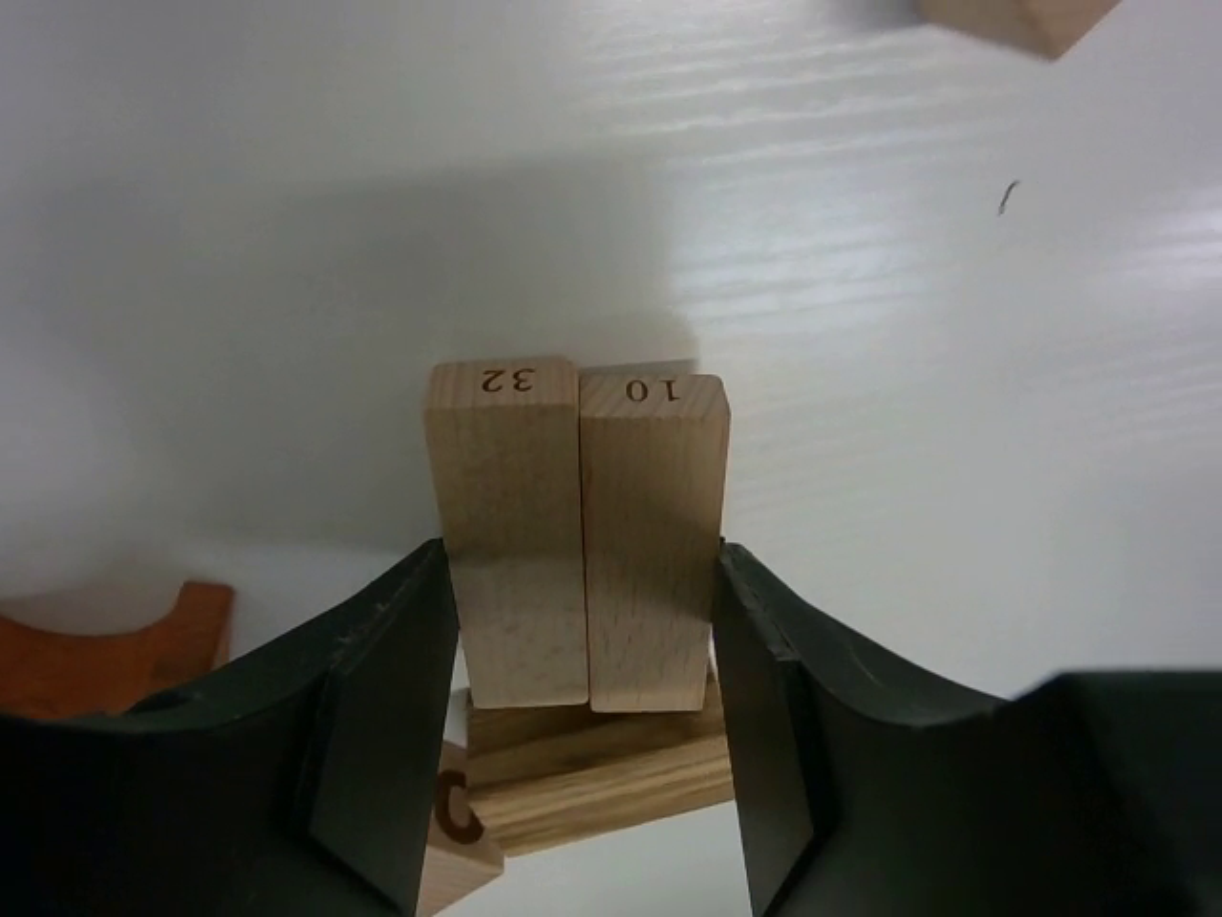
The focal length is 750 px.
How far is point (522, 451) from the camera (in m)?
0.123
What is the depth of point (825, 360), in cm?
14.1
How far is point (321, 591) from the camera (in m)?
0.156
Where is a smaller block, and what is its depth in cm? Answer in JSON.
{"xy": [655, 430], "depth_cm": 12.2}
